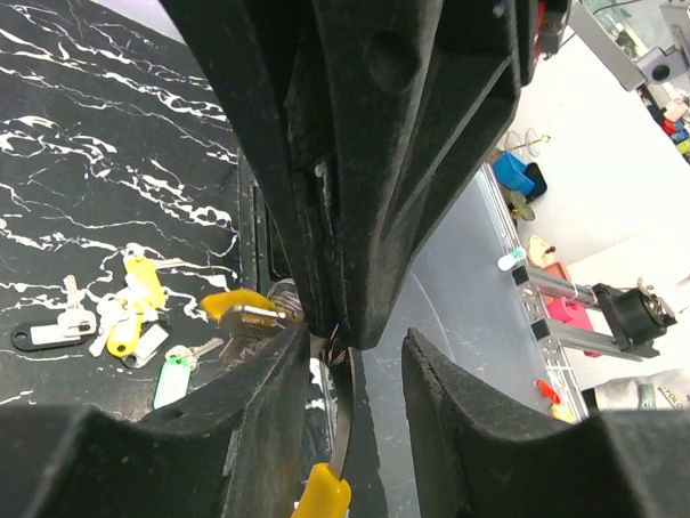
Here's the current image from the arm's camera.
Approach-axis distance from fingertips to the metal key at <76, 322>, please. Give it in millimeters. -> 105 millimetres
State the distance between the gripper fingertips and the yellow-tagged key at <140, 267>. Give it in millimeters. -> 300 millimetres
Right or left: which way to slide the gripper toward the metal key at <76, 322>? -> left
